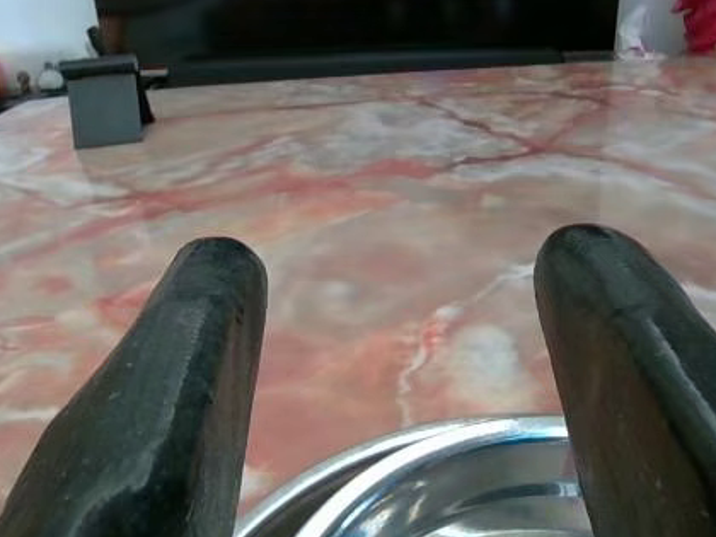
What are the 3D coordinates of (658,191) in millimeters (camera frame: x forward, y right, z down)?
(465, 202, -52)

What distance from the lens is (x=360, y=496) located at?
7.09 inches

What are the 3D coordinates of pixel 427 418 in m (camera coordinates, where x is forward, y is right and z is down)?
(0.277, 0.027, 0.059)

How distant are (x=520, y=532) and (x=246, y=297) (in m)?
0.137

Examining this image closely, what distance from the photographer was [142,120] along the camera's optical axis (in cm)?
70.0

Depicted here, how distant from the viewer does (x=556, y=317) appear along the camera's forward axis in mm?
99

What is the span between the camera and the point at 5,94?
156.8 centimetres

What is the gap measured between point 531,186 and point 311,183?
15.9cm

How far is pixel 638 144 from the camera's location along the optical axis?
55.3 centimetres

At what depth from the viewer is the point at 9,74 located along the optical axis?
160.3cm

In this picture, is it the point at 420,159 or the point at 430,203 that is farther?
the point at 420,159

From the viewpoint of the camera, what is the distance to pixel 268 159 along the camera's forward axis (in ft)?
1.887

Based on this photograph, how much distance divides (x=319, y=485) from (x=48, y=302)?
0.787 ft

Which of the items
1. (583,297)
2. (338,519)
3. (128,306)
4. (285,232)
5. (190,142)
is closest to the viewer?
(583,297)

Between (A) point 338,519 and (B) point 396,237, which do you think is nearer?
(A) point 338,519

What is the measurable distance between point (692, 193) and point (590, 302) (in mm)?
423

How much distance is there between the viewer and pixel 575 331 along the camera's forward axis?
0.091m

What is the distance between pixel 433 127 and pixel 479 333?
1.126 feet

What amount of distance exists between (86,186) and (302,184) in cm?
17.7

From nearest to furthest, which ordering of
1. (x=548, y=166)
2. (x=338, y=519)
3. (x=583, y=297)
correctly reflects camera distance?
(x=583, y=297)
(x=338, y=519)
(x=548, y=166)

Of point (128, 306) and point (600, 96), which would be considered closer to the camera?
point (128, 306)

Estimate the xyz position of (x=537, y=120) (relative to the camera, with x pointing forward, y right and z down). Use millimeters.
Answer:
(628, 164, -135)

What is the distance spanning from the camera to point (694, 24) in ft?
4.305
